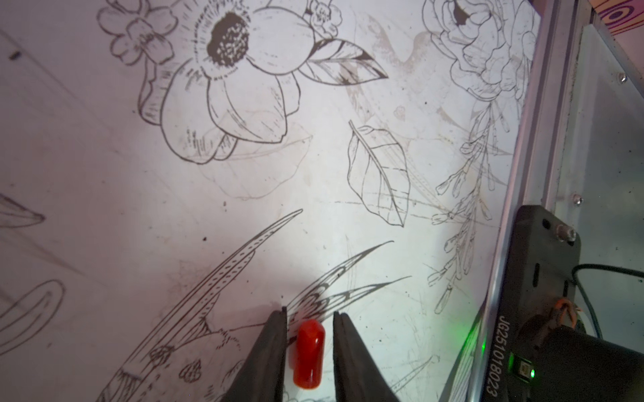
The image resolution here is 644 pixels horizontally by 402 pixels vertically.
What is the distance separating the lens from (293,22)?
0.104 meters

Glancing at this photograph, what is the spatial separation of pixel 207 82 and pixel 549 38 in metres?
0.266

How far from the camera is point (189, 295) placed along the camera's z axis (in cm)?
8.5

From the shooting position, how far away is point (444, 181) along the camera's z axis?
0.137 meters

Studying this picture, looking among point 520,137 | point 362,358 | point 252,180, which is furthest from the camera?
point 520,137

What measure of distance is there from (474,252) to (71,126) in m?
0.205

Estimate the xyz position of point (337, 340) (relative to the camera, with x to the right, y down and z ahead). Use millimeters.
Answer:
(10, 49, 83)

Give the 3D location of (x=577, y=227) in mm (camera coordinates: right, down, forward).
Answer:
(225, 24, 190)

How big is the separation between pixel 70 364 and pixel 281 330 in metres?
0.066

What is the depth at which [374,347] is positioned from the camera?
0.115 metres

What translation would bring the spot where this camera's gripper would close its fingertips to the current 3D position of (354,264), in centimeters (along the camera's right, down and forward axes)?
(2.2, -1.9, 1.8)

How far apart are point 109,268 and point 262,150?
2.60 inches

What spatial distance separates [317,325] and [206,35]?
0.392ft

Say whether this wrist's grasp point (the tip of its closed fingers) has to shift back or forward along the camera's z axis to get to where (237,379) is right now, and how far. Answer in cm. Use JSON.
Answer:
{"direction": "back", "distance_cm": 3.5}

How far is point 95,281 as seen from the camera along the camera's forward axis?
0.074m

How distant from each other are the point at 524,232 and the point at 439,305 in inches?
3.25

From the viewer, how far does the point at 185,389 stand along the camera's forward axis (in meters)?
0.083

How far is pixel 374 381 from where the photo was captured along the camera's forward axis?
0.201 feet

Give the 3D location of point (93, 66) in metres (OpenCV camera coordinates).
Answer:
(-0.072, -0.041, 0.075)

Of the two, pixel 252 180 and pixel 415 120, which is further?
pixel 415 120

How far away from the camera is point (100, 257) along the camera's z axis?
75mm

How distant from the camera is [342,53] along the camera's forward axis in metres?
0.114

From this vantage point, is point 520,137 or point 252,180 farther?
point 520,137

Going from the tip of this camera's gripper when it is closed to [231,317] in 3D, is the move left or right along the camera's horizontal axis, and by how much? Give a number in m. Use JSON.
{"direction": "left", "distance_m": 0.031}

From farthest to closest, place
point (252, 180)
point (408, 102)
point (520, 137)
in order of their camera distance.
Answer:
point (520, 137)
point (408, 102)
point (252, 180)

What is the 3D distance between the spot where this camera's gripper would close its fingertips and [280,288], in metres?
0.019

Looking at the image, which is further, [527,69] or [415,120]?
[527,69]
